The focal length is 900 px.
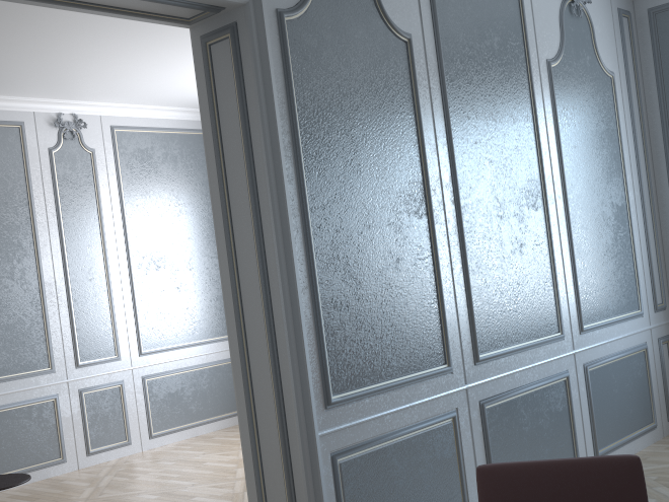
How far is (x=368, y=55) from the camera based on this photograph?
3.62 m

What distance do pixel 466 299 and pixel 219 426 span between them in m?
4.12

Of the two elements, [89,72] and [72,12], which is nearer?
[72,12]

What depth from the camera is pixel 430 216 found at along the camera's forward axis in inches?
150

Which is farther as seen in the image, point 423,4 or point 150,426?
point 150,426

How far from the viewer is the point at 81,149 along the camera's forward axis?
6.83m

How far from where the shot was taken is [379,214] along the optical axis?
11.7 feet

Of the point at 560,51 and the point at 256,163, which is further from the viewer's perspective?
the point at 560,51

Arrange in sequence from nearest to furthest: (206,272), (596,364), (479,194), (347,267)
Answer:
1. (347,267)
2. (479,194)
3. (596,364)
4. (206,272)

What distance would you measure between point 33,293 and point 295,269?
3.83 meters

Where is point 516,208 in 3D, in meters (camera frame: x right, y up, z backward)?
(0.87, 0.20, -4.39)

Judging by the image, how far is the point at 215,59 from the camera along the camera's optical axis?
129 inches

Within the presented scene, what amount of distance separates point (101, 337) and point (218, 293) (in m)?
1.26

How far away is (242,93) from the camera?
3.18m

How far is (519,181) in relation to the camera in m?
4.44

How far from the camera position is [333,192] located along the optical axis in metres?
3.37

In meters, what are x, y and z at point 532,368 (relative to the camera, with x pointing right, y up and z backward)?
(0.95, -0.56, -4.35)

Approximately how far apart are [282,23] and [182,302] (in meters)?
4.49

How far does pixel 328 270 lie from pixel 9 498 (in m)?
3.61

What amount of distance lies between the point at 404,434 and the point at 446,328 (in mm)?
521

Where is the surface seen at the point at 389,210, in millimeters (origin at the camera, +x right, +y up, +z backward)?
(219, 161, -3619)

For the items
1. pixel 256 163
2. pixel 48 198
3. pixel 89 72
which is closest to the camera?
pixel 256 163

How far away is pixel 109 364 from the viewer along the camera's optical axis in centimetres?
680
